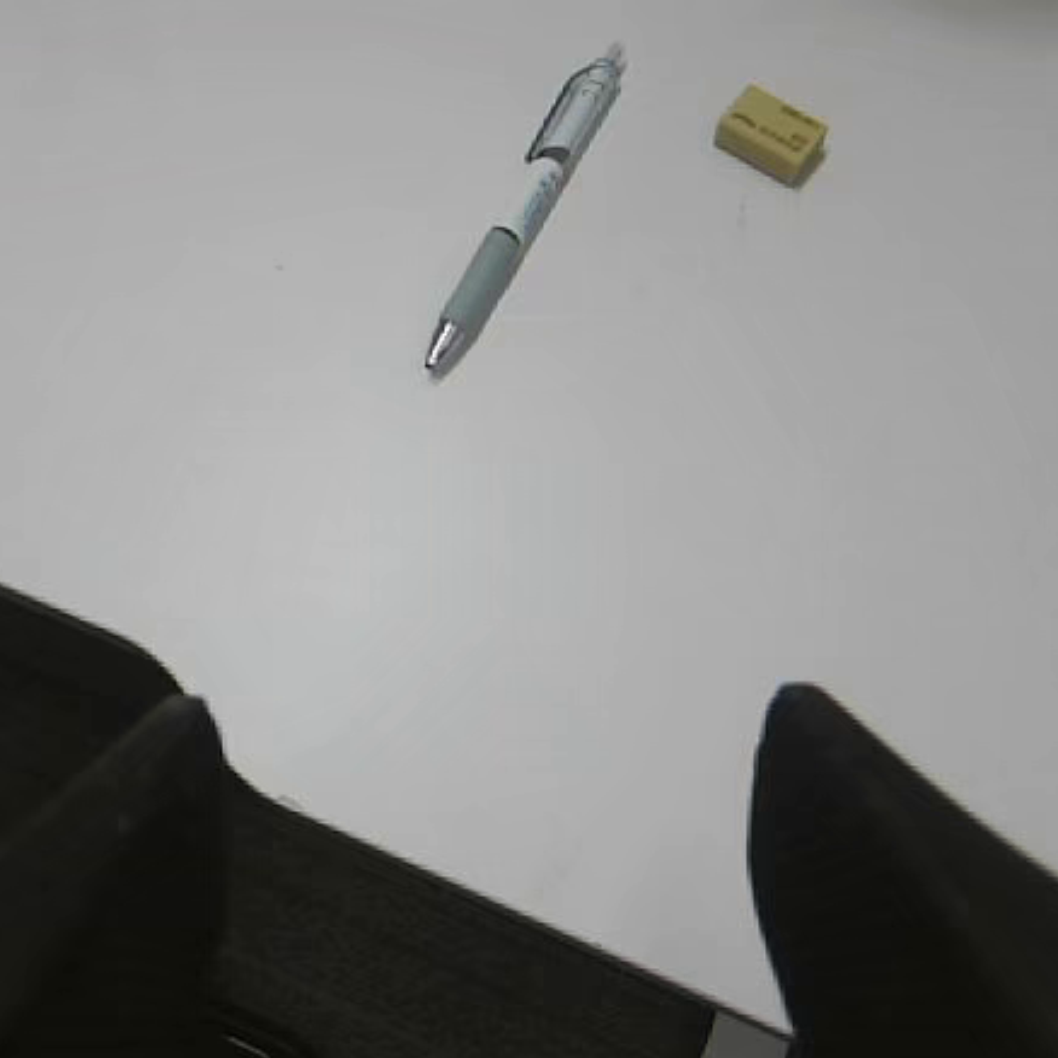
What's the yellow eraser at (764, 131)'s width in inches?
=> ~0.9 inches
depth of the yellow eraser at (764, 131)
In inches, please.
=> ~15.5 inches
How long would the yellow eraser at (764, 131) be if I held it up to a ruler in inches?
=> ~1.3 inches
